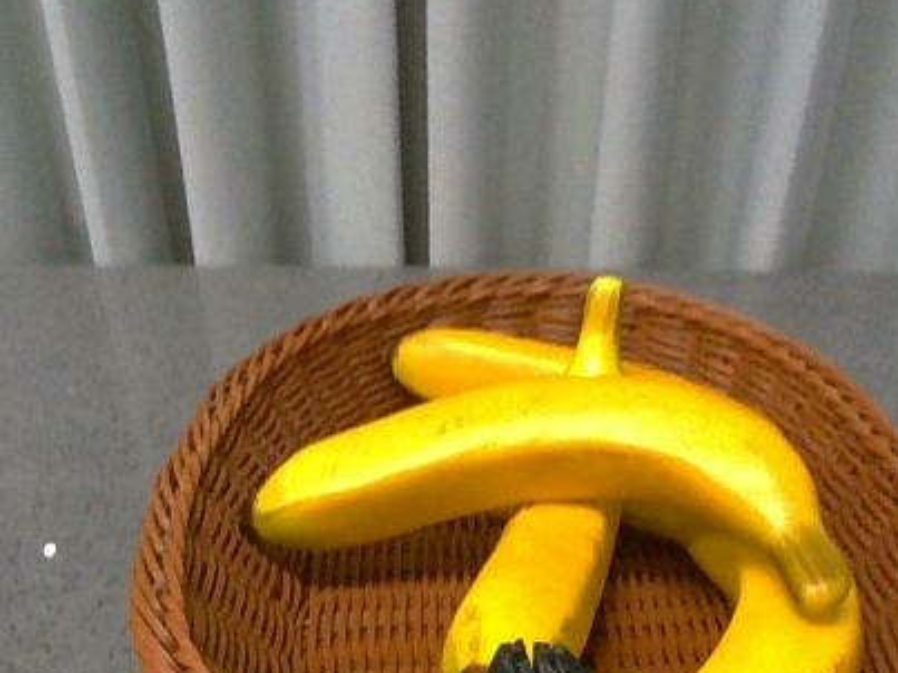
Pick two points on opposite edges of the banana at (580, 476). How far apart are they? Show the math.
Real span ≈ 16.7 cm
Edge pixels: (314, 441), (818, 508)
Apparent span = √((818 − 314)² + (508 − 441)²) = 508 px
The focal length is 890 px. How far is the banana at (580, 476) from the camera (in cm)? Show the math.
Distance = focal length × real span / apparent span = 890 × 16.7 / 508 = 29.3 cm
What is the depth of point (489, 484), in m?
0.31
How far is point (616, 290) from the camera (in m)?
0.35
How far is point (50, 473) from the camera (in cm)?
41.3
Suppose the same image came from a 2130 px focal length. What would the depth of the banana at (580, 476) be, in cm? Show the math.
Distance = focal length × real span / apparent span = 2130 × 16.7 / 508 = 70.0 cm
